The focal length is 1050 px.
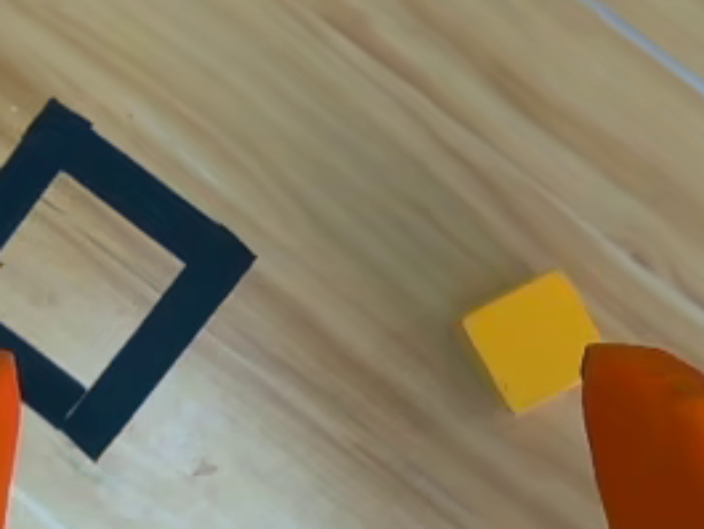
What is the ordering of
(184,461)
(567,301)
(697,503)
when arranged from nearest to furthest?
(697,503) → (567,301) → (184,461)

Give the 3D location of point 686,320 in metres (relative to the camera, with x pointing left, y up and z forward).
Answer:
(-0.126, -0.022, 0.407)

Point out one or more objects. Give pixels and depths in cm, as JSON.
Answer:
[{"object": "yellow cube", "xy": [529, 338], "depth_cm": 36.4}, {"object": "black tape square", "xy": [152, 187], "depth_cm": 40.5}]

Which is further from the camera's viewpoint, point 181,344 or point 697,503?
point 181,344

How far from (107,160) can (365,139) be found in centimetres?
10.1

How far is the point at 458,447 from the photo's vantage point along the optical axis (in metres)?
0.402

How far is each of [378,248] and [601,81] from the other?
0.106 metres

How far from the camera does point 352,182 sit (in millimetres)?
407

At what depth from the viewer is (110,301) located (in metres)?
0.402

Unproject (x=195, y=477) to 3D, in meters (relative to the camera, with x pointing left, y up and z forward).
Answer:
(0.061, -0.083, 0.398)

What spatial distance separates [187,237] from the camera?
0.404 meters

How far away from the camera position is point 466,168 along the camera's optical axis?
0.409m

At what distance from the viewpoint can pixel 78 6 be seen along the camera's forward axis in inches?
16.11

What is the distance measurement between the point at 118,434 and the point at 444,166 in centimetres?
16.4

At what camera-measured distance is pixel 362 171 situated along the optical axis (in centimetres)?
40.8

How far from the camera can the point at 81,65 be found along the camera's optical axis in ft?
1.337

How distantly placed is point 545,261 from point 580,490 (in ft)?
0.290

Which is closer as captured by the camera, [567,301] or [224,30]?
[567,301]
